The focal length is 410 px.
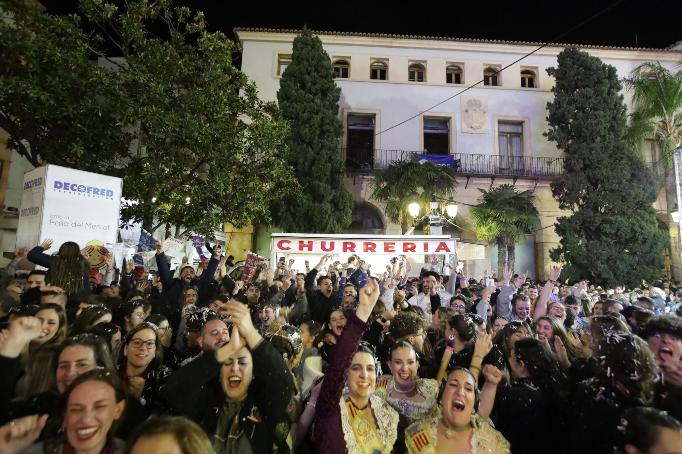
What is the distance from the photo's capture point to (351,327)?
2545 mm

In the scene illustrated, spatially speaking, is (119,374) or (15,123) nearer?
(119,374)

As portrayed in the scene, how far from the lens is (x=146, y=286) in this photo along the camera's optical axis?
6.78 meters

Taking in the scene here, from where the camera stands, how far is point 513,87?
76.5 feet

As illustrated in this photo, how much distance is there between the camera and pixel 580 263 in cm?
1830

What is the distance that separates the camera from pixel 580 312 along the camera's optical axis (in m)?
7.79

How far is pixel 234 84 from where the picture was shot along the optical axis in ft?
43.5

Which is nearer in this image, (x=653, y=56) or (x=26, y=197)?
(x=26, y=197)

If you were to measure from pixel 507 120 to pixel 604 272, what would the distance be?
32.7 ft

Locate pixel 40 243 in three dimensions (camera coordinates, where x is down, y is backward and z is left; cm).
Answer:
(25, -621, 456)

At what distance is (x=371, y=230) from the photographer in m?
23.0

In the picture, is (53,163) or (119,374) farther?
(53,163)

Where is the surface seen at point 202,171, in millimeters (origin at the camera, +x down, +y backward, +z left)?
(-1819, -13492, 4552)

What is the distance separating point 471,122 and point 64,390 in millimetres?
23673

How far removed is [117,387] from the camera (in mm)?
2102

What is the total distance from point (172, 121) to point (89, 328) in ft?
27.6

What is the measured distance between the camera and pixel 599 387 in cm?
242

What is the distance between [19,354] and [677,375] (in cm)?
403

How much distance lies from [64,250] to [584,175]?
66.9ft

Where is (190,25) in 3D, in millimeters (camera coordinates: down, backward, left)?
(-6206, -12578, 4620)

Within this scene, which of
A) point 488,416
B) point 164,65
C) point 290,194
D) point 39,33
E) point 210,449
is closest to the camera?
point 210,449

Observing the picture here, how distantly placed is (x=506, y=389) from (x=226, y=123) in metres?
10.9

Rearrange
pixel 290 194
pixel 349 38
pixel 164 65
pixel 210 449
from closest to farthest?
pixel 210 449, pixel 164 65, pixel 290 194, pixel 349 38
